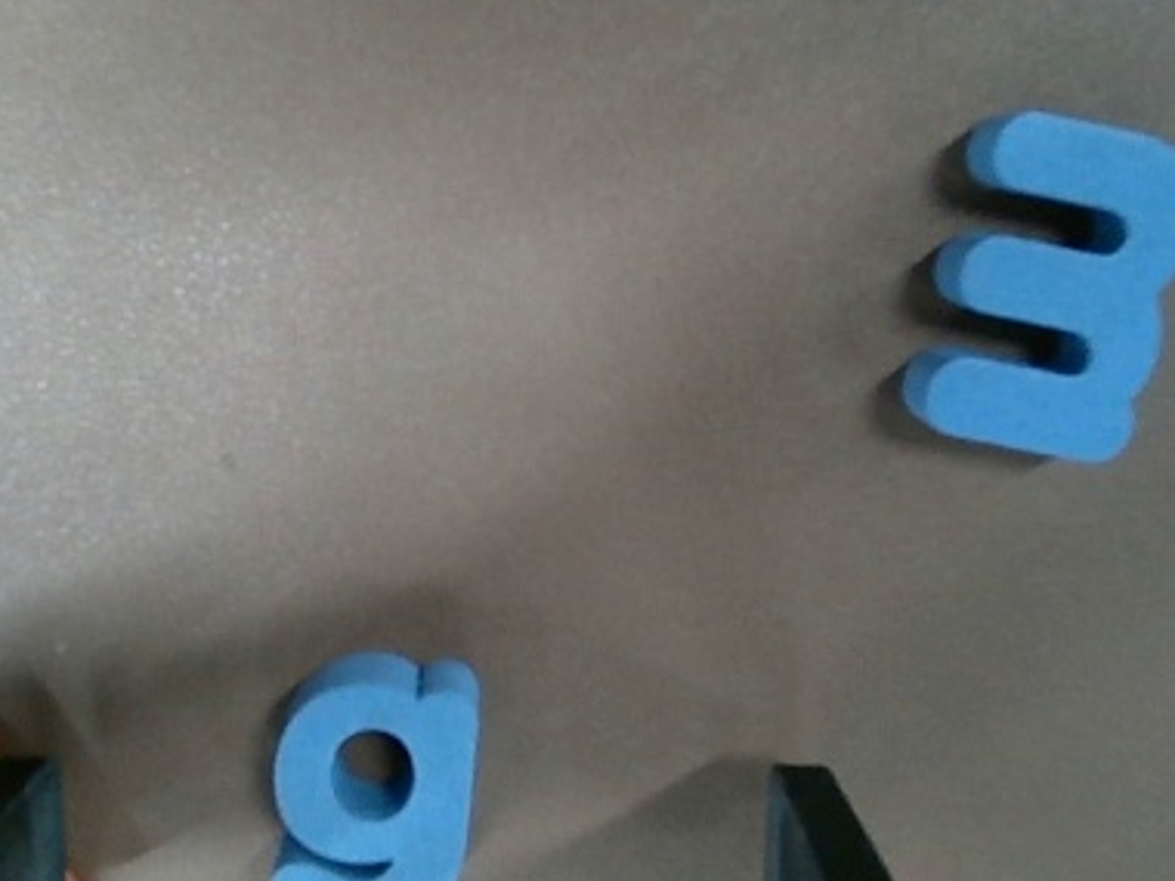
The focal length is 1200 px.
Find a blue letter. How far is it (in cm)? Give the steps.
Location: (369, 863)
Edges: (276, 782), (467, 803)
Size in pixels = √((467 − 276)² + (803 − 782)²) = 192 px
True size ≈ 2.3 cm
Distance = focal length × true size ÷ size in pixels = 1200 × 2.3 ÷ 192 = 14.4 cm
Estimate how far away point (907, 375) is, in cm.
14.0
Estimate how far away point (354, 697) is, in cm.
14.0
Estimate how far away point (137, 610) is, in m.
0.145
